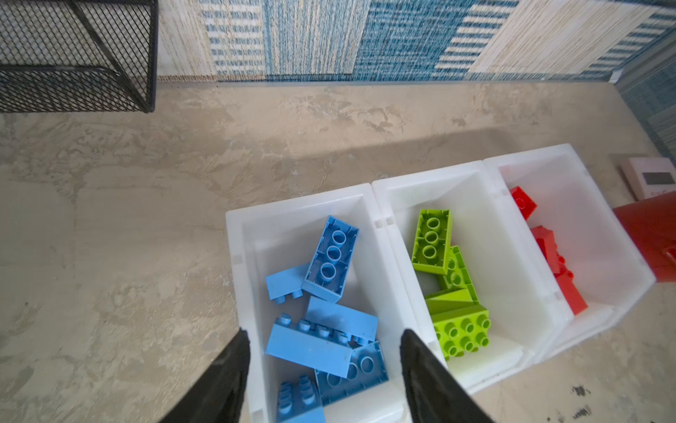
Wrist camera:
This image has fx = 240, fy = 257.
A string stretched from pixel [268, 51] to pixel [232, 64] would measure 5.1 centimeters.
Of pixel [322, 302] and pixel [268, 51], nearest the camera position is pixel [322, 302].
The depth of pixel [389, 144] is 32.0 centimeters.
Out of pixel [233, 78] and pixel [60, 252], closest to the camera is pixel [60, 252].
